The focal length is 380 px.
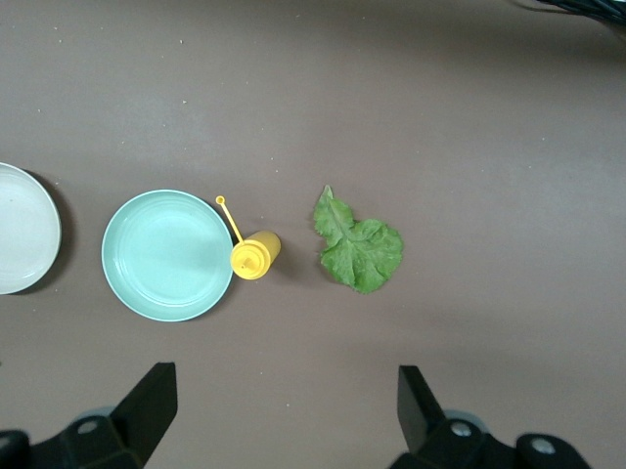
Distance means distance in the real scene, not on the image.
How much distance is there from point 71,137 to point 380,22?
0.496 meters

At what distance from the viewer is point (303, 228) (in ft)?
1.914

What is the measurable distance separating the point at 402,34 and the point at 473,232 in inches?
12.48

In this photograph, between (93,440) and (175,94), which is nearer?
(93,440)

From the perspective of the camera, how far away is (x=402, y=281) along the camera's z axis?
1.939 ft

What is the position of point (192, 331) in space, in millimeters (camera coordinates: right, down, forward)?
(-195, 151, 596)

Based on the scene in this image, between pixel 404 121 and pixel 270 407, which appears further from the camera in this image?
pixel 270 407

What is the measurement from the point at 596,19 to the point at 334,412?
72.3cm

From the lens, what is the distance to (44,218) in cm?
57.1

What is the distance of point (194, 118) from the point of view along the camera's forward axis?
1.866 ft

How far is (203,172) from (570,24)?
59.2 centimetres

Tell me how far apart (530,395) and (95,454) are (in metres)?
0.682

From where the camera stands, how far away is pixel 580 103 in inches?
22.37

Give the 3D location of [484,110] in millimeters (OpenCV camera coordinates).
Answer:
(256, -190, 569)

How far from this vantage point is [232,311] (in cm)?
59.4

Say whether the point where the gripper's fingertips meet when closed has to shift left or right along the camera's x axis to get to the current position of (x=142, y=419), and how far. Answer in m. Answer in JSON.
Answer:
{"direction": "left", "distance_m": 0.045}

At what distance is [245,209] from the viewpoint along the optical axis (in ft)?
1.904

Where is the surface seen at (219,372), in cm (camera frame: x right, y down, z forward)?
(-15.3, 21.9, 60.2)

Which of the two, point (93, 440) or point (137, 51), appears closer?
point (93, 440)

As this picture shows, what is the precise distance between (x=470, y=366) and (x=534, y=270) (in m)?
0.183

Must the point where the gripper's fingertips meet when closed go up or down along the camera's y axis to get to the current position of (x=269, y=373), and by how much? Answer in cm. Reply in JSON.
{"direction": "down", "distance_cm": 16.0}

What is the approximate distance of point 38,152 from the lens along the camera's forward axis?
57.3 cm

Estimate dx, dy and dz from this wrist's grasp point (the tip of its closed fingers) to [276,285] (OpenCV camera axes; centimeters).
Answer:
(-5.0, 1.8, 42.7)

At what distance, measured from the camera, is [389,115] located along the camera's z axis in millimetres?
569

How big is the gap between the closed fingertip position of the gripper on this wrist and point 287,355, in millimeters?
457
